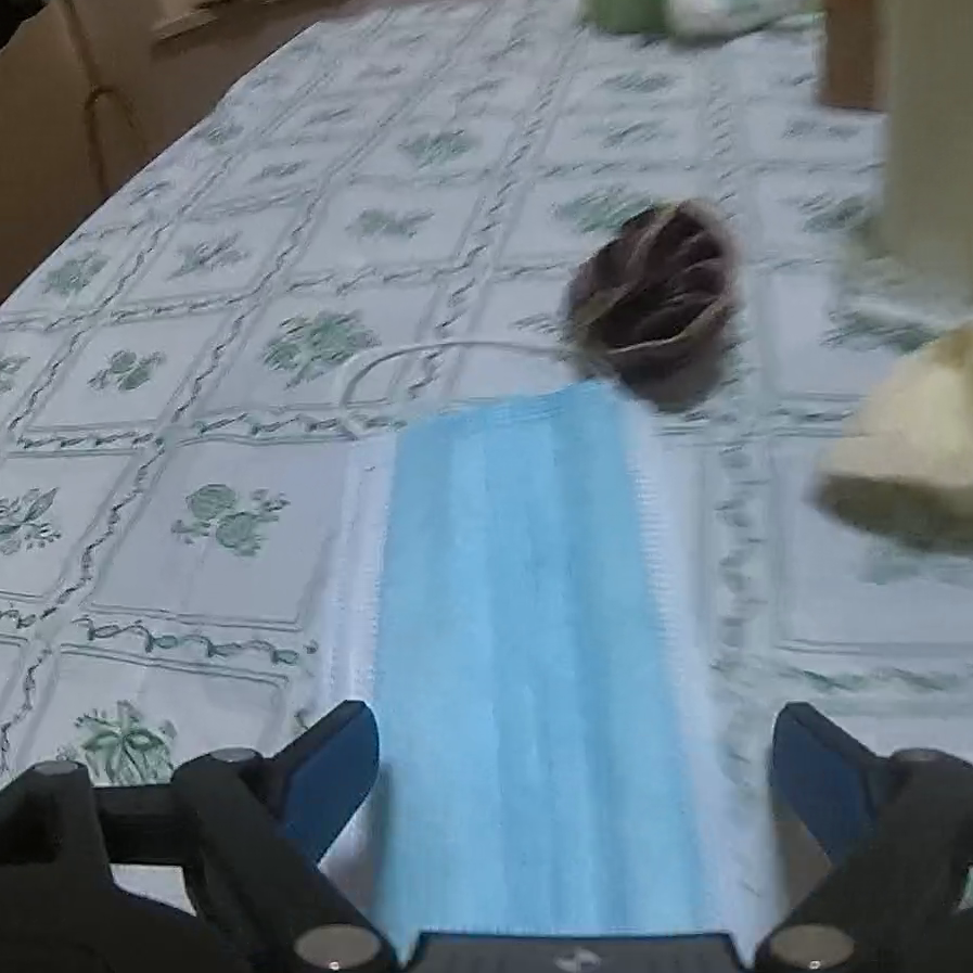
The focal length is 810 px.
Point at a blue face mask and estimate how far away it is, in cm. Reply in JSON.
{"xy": [547, 793], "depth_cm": 16.5}
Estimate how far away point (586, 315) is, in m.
0.230
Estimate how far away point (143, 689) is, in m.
0.195
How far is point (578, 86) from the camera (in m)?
0.435
